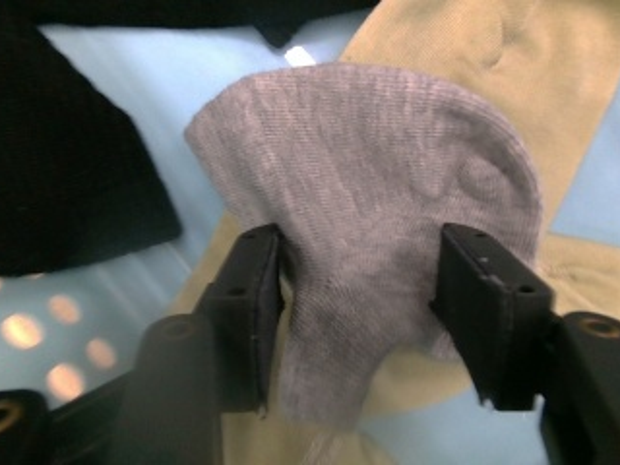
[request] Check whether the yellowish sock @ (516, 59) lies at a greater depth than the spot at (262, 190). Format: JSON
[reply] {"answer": true}
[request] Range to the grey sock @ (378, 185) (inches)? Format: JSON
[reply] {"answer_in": 3.9}
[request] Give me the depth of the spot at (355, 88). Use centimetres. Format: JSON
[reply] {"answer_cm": 9.0}
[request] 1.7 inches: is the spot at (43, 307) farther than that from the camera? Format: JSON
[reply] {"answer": true}
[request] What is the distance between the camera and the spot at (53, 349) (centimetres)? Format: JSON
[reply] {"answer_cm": 9.8}
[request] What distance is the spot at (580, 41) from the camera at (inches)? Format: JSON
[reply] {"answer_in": 4.6}
